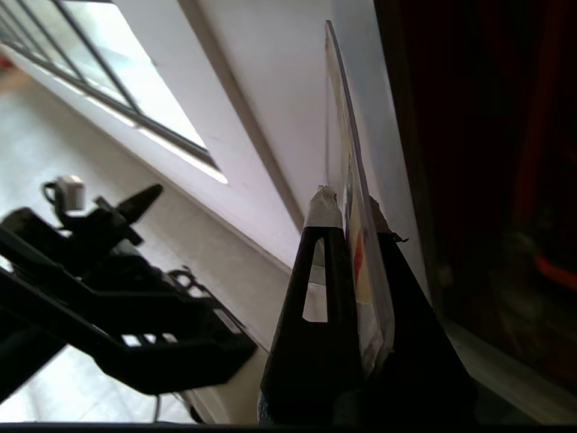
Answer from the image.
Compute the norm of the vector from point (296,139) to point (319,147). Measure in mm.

81 millimeters

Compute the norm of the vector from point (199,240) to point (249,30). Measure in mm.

1861 millimeters

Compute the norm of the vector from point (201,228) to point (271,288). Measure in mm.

811 millimeters

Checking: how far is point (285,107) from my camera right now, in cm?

82.3 centimeters

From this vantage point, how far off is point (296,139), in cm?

88.7 centimeters

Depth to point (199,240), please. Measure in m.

2.457 meters

